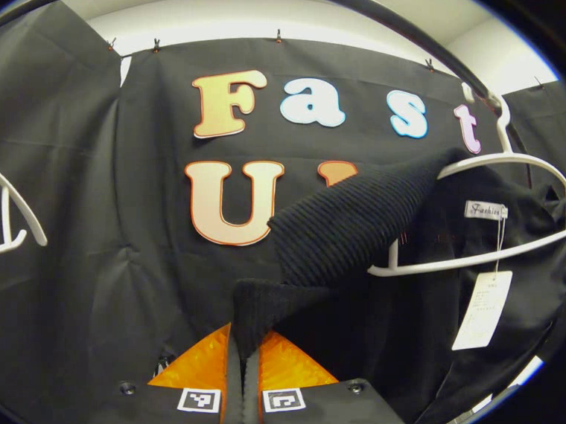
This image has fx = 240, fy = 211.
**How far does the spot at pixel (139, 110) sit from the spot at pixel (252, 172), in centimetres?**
Best guess: 58.8 cm.

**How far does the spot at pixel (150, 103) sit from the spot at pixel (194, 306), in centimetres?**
Best guess: 99.5 cm.

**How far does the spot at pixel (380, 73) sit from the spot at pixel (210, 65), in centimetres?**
Best guess: 80.7 cm.

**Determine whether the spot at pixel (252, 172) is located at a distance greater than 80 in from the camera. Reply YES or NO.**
NO

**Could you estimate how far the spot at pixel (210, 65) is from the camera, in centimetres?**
83.8 cm from the camera.

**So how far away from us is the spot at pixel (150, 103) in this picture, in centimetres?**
Approximately 80.7 cm.

